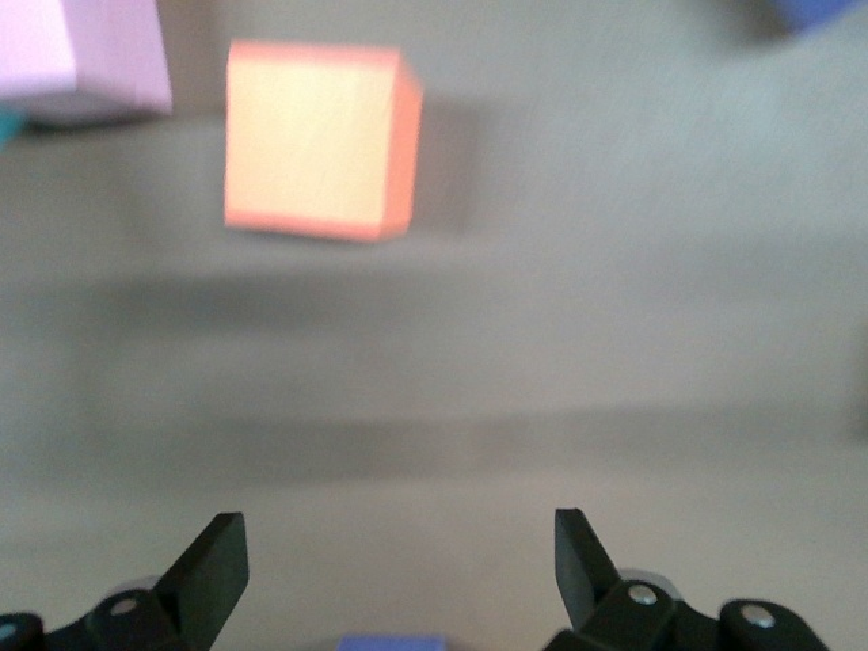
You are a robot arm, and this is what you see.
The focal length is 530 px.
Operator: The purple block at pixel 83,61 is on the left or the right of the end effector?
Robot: left
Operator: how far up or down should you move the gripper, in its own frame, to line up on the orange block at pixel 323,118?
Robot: 13.0 cm up
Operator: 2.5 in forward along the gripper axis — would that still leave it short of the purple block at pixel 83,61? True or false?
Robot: false
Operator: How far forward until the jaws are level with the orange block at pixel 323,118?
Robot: 3.5 cm
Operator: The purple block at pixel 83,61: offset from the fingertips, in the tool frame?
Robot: 11.9 cm left, then 15.4 cm up, then 4.7 cm forward
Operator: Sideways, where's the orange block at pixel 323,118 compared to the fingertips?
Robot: 2.9 cm left
